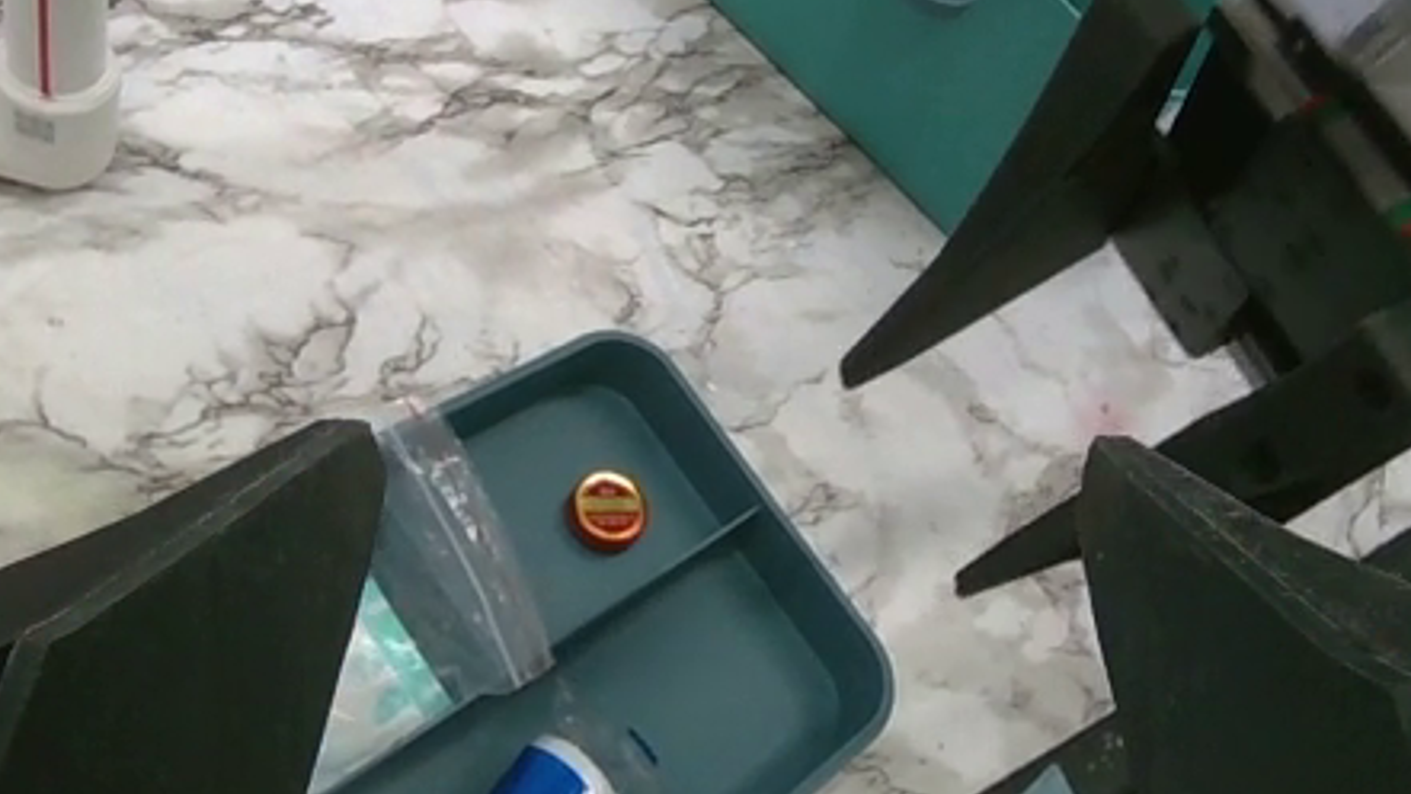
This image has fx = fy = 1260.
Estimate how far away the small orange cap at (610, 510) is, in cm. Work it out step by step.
Actual size ≈ 2.6 cm
Edge pixels: (567, 510), (647, 510)
Size in the image = 647 − 567 = 80 px
Distance = focal length × actual size / size in the image = 1260 × 2.6 / 80 = 41.0 cm
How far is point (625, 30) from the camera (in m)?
0.541
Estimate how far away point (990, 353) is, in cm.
53.3
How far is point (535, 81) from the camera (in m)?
0.503
